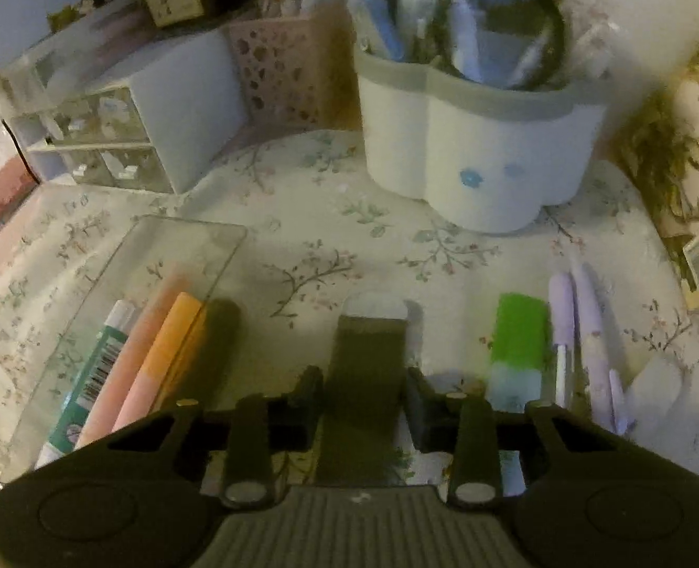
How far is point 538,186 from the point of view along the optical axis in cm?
18.6

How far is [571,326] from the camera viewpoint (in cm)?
16.3

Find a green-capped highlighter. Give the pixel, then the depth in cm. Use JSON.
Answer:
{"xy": [517, 346], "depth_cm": 15.8}

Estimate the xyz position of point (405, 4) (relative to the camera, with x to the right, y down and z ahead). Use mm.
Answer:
(24, -124, 140)

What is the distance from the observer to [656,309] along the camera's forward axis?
16.8cm

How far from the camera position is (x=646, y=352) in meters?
0.16

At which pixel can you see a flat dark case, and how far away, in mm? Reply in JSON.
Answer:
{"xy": [367, 373], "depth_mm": 169}

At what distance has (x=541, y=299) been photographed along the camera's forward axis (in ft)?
0.59

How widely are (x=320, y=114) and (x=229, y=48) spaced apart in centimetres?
9.2

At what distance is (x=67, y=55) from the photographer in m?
0.19

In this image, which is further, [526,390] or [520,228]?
[520,228]

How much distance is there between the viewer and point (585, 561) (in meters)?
0.04

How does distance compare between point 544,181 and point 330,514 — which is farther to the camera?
point 544,181

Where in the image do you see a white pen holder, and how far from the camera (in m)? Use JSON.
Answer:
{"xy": [482, 151], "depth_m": 0.167}

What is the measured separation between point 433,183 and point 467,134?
0.04 m

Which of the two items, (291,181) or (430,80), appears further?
(291,181)

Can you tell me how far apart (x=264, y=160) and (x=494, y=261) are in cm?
16.1

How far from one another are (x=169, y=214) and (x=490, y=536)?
26.0 centimetres

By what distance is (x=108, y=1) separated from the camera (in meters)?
0.20

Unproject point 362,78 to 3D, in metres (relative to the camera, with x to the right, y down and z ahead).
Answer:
(0.006, -0.108, 0.186)
